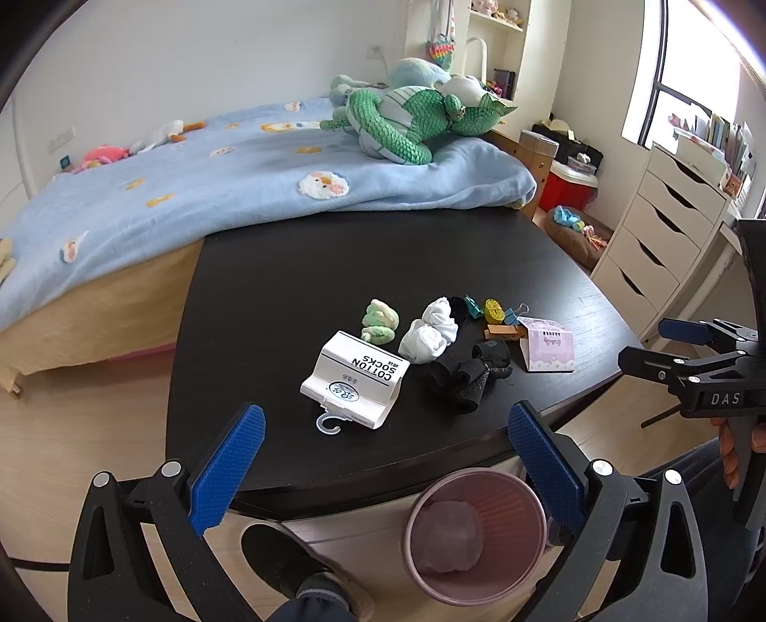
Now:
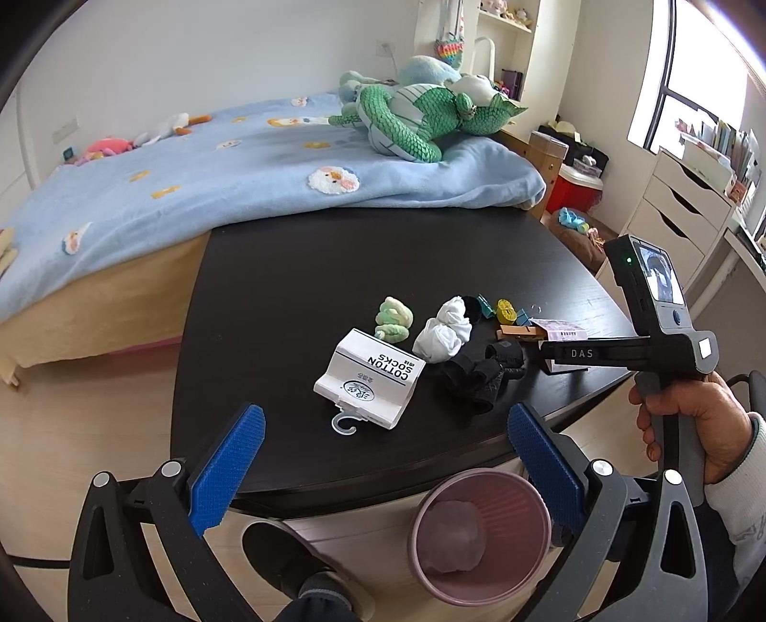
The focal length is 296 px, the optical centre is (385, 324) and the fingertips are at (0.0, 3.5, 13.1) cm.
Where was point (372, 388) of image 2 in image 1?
[356, 389]
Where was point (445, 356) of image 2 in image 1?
[430, 356]
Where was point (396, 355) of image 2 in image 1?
[380, 356]
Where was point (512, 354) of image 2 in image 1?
[497, 353]
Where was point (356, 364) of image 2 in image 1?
[341, 366]
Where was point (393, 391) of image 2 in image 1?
[376, 391]
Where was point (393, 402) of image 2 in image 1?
[377, 402]
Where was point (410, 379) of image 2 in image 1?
[393, 380]
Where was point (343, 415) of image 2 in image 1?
[328, 415]
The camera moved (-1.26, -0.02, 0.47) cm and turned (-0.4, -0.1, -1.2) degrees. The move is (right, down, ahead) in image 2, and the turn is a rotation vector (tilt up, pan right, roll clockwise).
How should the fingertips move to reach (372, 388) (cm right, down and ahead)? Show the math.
Match in image 1: (356, 389)
Lens distortion: small
With the camera's turn undone = (356, 389) rotated by (0.4, 0.1, 1.2) degrees = (355, 386)
Parallax in x = 355 - 372 = -17 px
Pixels from centre = 355 - 385 = -30 px
Depth = (focal length · move right - pixels from centre · move ahead) / parallax = (296 · (-1.26) - (-30) · 0.47) / (-17) = (-372.96 - (-14.1)) / (-17) = -358.86 / (-17) = 21.1 cm
Right of the camera ≈ -1.0 cm
Down from the camera ≈ 4.7 cm
Offset = (right, down, depth) - fingertips = (-1.0, 4.7, 21.1) - (0.0, 3.5, 13.1) = (-1.0, 1.2, 8.0) cm
Between the fingers? no
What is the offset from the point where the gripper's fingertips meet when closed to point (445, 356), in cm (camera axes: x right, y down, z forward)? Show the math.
Match in image 1: (430, 356)
Lens distortion: too large to triangulate
Depth ≈ 24.1 cm
Right of the camera = (x - centre x) · depth / focal length = (445 - 385) · 24.1 / 296 = 4.9 cm
Down from the camera = (y - centre y) · depth / focal length = (356 - 324) · 24.1 / 296 = 2.6 cm
Offset = (right, down, depth) - fingertips = (4.9, 2.6, 24.1) - (0.0, 3.5, 13.1) = (4.9, -0.9, 11.0) cm
Between the fingers? no
